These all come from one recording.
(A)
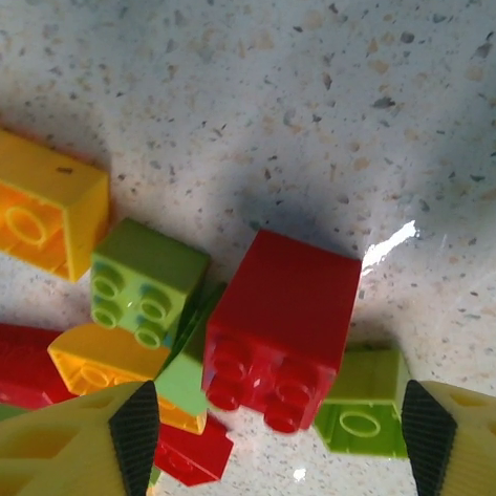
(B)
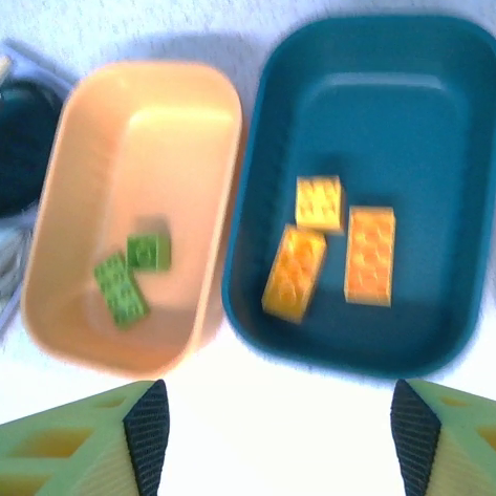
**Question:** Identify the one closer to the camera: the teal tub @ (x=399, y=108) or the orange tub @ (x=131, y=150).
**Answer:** teal tub

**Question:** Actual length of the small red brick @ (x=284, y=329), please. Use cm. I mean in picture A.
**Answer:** 4.7

